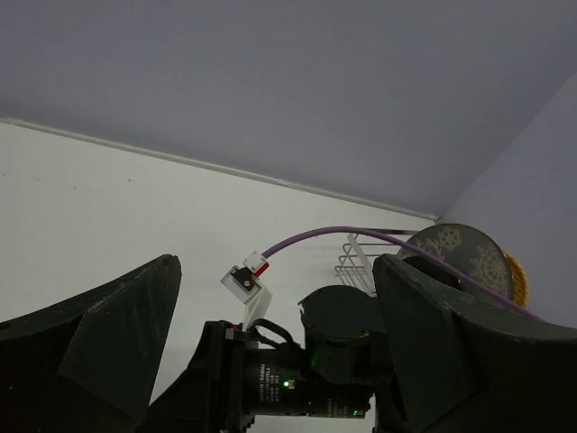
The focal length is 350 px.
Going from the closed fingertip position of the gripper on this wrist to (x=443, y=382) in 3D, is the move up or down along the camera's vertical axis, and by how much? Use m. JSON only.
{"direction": "down", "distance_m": 0.023}

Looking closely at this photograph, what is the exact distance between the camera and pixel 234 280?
0.344 m

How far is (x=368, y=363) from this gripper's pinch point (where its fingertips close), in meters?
0.158

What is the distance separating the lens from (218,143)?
77.2 cm

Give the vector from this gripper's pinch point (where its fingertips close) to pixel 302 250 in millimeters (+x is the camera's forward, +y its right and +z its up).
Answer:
(543, 28, -40)

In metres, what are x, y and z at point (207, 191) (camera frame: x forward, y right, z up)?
(0.703, -0.166, 0.060)

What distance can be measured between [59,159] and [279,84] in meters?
0.425

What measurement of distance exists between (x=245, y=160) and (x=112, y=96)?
0.971ft

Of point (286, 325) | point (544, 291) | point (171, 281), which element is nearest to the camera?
point (171, 281)

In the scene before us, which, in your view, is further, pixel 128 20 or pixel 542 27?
pixel 542 27

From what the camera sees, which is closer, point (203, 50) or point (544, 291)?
point (203, 50)

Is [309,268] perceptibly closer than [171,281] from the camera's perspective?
No

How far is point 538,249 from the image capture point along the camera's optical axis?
842 mm

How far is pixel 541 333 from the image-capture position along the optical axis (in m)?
0.064

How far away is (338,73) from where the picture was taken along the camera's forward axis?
0.717 m

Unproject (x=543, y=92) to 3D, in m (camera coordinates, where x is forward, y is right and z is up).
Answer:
(0.853, 0.617, 0.316)

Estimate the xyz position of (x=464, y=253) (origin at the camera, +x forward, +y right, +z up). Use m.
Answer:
(0.601, 0.297, -0.054)

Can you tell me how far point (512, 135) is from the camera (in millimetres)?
933

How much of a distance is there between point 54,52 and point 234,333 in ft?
1.947

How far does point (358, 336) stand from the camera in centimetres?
24.5

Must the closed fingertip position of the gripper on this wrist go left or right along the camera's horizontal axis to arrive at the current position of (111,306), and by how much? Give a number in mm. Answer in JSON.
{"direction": "left", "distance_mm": 43}

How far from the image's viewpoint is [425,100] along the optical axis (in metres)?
0.802

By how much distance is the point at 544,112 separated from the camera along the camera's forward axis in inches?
34.82

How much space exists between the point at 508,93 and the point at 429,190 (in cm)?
30.8

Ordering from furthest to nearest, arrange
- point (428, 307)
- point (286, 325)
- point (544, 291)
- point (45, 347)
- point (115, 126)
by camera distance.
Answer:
point (544, 291) > point (115, 126) > point (286, 325) > point (428, 307) > point (45, 347)

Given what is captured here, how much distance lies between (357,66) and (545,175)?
54.9cm

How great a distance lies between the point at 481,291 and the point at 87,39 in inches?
30.25
